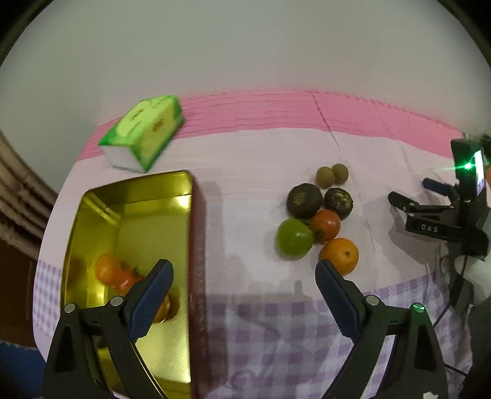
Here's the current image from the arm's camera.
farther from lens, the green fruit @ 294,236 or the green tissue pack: the green tissue pack
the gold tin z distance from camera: 21.0 centimeters
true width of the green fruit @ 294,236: 3.6 centimeters
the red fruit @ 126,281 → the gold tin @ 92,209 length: 13.4 centimeters
